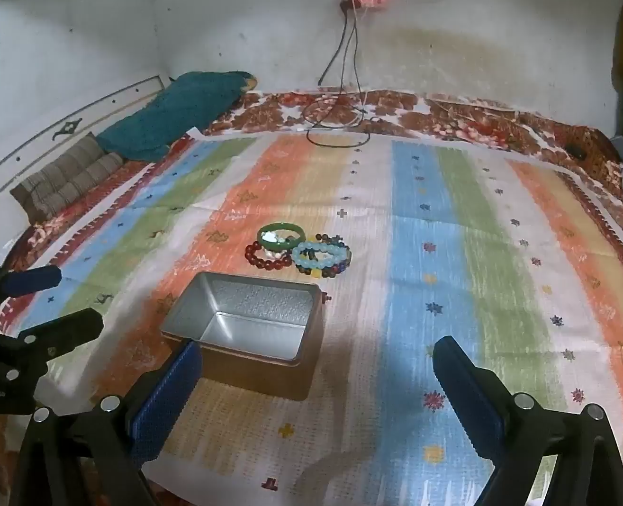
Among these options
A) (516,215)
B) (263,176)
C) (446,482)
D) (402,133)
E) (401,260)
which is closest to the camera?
(446,482)

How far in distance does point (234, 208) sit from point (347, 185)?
227 mm

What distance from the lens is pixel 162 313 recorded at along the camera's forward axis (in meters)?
0.338

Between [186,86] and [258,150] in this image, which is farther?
[186,86]

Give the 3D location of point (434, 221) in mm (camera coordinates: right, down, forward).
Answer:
(202, -53, 451)

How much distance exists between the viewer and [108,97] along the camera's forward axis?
0.871 metres

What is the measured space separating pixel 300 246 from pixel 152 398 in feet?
1.195

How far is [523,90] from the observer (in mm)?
785

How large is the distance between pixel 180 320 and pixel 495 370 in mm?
341

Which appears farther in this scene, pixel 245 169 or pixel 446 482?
pixel 245 169

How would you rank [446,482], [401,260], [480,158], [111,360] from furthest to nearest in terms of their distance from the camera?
1. [480,158]
2. [401,260]
3. [111,360]
4. [446,482]

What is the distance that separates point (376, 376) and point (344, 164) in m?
0.498

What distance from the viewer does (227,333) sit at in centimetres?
32.2

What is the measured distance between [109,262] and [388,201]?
526 millimetres

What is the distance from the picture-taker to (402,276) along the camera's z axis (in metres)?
0.374

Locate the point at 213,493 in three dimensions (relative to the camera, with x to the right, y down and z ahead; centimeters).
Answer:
(-8.6, 20.3, 17.4)

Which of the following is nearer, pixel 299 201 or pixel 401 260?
pixel 401 260

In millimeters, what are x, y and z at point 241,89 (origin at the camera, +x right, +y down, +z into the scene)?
(-304, -699, 1084)

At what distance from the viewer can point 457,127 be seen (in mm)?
814

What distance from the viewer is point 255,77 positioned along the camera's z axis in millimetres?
1094

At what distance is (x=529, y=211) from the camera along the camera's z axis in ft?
1.577

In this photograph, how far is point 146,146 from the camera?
0.816 metres

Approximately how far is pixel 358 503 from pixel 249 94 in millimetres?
1323
